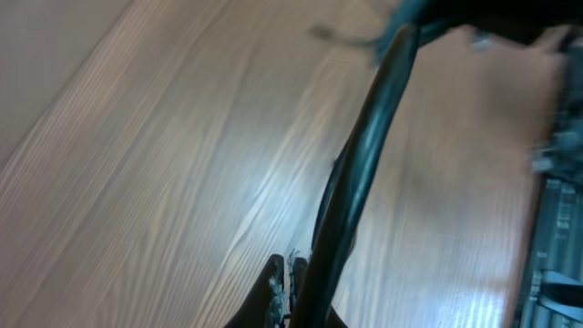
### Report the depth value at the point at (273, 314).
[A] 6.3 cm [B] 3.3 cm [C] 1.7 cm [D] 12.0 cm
[A]

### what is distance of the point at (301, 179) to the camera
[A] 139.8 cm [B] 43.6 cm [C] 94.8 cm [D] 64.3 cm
[B]

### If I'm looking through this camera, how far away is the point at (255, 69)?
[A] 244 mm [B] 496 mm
[B]

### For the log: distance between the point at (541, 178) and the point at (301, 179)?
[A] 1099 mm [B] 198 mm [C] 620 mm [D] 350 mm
[D]

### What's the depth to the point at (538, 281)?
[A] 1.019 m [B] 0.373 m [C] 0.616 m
[B]

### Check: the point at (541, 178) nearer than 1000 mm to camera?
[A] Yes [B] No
[A]

